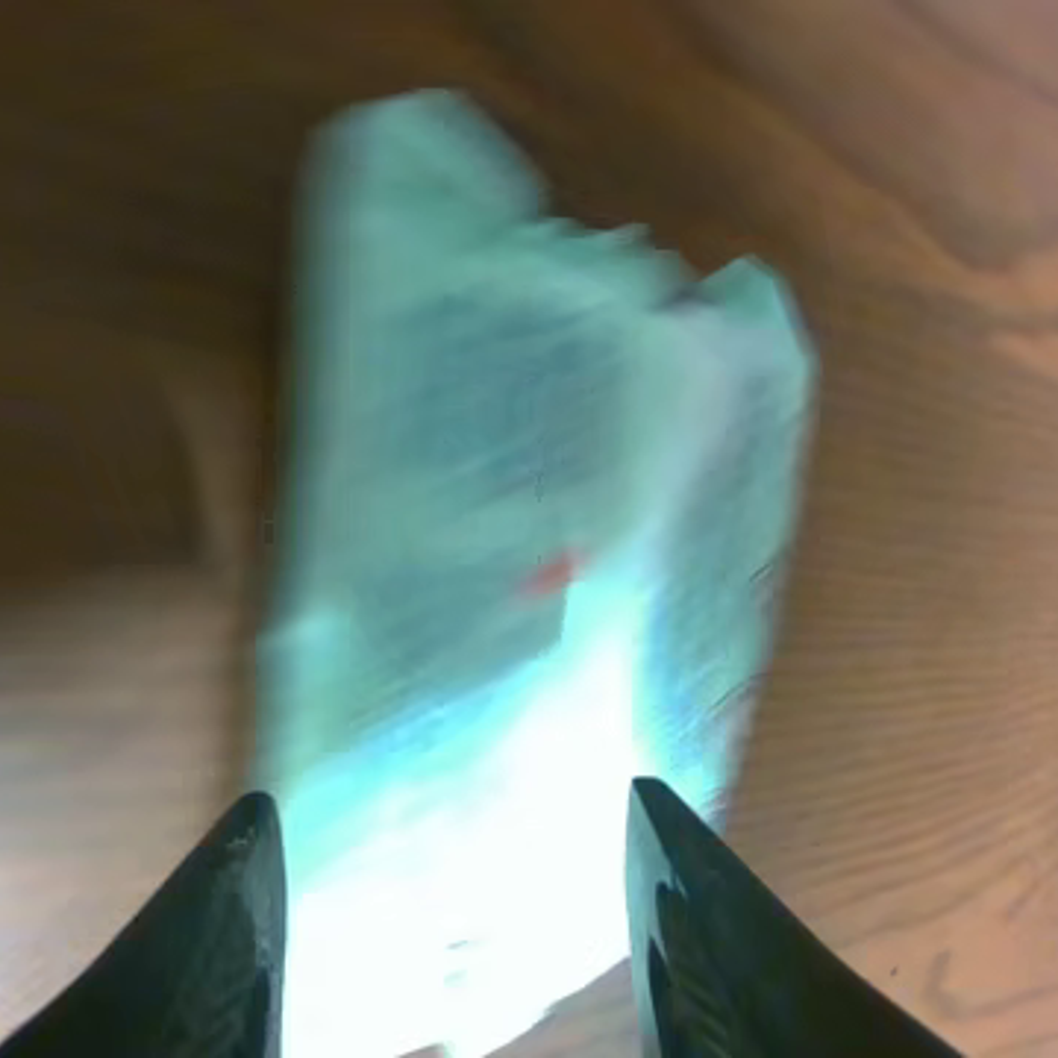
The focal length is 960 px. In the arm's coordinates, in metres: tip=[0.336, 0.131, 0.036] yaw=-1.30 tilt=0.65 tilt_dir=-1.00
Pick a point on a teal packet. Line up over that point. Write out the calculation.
Teal packet: at (551, 395)
Spot straight below the gripper: (245, 715)
Error right in the picture ≈ 0.049 m
Error up in the picture ≈ 0.041 m
Picture right, in the arm's axes = (cos(yaw), sin(yaw)) = (cos(-1.30), sin(-1.30)) = (0.267, -0.964)
Picture up, in the arm's axes = (-sin(yaw), cos(yaw)) = (0.964, 0.267)
Move = error right × picture right + error up × picture up = 0.049 × (0.267, -0.964) + 0.041 × (0.964, 0.267) = (0.053, -0.036) m
Goal = tip + move = (0.336, 0.131) + (0.053, -0.036) = (0.389, 0.095) m
Length of the move = √(0.053² + (-0.036)²) = 0.064 m
Lined up to begin with (within 0.02 m)? 0.064 ≥ 0.02, so no
